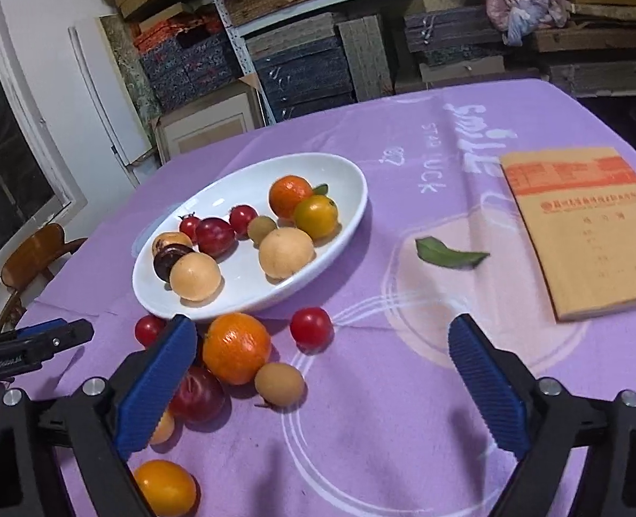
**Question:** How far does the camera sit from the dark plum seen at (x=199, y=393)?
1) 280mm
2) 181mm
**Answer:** 2

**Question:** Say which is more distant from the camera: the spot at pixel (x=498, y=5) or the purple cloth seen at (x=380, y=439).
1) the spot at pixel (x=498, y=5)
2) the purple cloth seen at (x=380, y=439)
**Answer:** 1

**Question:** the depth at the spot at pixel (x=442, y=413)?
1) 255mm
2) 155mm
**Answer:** 2

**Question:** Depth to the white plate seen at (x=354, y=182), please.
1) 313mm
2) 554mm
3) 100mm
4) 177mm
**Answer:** 1

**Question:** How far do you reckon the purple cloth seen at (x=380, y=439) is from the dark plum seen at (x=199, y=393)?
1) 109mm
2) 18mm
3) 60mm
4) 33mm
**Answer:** 1

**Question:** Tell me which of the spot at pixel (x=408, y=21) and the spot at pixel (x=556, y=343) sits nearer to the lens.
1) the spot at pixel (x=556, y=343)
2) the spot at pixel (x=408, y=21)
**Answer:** 1

